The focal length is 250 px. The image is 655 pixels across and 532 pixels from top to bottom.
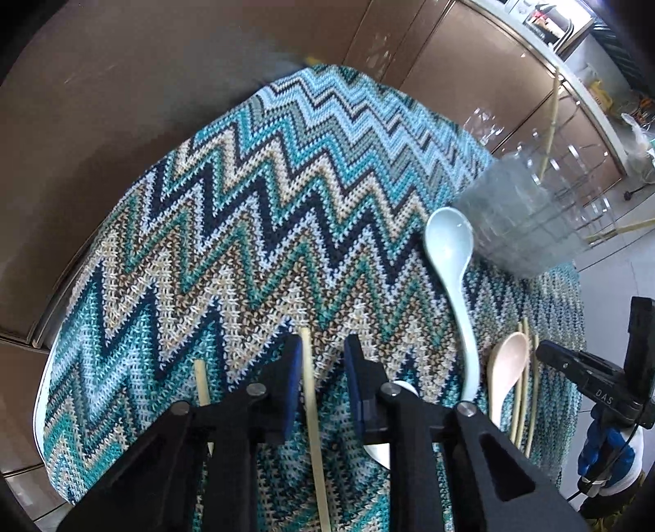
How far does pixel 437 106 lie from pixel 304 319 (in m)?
1.02

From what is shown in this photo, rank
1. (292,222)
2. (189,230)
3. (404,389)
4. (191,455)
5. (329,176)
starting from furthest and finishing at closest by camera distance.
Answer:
(329,176) > (292,222) > (189,230) > (404,389) > (191,455)

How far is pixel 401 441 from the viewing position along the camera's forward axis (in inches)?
2.09

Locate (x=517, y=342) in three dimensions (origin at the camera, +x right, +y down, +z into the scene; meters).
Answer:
(0.158, 0.054, 0.155)

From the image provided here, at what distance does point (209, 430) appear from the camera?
0.06 m

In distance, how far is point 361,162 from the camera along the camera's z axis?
7.92 inches

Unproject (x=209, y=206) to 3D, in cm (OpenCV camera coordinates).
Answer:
(-7.4, -4.5, 14.7)

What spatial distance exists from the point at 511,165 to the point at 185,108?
271 millimetres

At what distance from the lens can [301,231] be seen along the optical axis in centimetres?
15.9

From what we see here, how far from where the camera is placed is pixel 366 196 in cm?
18.7

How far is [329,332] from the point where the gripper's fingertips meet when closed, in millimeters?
12

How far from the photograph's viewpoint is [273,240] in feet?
0.50

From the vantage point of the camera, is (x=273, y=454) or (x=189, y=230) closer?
(x=273, y=454)

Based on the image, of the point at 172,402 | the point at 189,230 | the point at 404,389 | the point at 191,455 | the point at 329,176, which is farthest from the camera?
the point at 329,176

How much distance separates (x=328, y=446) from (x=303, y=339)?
6.5cm

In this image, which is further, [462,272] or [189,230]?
[462,272]

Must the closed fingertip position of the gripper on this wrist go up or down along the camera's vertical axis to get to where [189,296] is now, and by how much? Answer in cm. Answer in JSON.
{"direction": "up", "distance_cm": 2.3}

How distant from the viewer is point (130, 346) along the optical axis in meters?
0.10

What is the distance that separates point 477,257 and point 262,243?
189 millimetres

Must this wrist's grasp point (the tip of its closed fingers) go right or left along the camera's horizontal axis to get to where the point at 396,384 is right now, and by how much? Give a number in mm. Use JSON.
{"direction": "right", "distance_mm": 25}

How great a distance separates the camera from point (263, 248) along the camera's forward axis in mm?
148

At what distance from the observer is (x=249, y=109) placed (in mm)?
185

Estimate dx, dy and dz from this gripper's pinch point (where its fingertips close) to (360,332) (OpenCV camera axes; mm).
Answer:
(22, -1, 16)

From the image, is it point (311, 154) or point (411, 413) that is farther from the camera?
point (311, 154)

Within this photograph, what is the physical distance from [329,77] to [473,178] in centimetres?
22.3

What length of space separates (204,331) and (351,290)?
9.0cm

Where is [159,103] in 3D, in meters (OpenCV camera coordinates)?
(-0.128, -0.134, 0.129)
